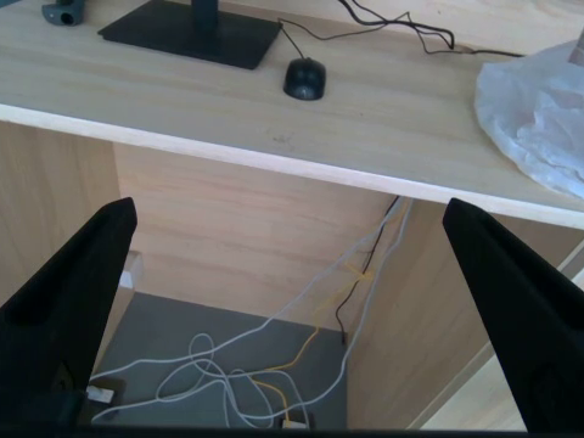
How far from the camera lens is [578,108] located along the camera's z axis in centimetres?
39.4

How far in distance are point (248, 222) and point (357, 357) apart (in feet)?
1.633

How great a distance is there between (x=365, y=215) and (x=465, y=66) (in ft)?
1.383

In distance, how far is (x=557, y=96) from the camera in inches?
16.20

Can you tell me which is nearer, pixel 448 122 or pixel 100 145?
pixel 448 122

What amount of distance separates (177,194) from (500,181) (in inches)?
29.87

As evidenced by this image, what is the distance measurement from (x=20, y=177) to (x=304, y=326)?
91.6 cm

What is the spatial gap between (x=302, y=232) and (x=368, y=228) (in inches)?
6.53

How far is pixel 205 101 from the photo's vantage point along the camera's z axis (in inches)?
17.06

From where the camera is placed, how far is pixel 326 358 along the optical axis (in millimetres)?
1219

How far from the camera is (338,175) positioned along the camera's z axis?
38.0 cm

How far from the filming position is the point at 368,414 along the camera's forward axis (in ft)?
3.216

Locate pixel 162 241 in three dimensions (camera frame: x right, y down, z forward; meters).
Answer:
(-0.356, 0.065, 1.102)

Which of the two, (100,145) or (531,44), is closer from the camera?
(531,44)

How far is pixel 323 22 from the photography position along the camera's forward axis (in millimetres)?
724

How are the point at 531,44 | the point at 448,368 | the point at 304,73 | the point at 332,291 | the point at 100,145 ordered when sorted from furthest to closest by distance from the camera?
the point at 332,291 → the point at 100,145 → the point at 531,44 → the point at 448,368 → the point at 304,73

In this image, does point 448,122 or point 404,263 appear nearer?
point 448,122

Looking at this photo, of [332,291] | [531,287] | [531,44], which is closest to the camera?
[531,287]

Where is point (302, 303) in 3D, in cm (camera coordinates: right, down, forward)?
(3.7, 26.0, 122.4)

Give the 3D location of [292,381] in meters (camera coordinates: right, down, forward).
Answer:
(0.007, 0.476, 1.163)

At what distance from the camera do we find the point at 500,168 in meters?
0.428

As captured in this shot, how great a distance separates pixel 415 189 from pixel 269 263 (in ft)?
2.572

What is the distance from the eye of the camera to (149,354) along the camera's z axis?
3.798 feet
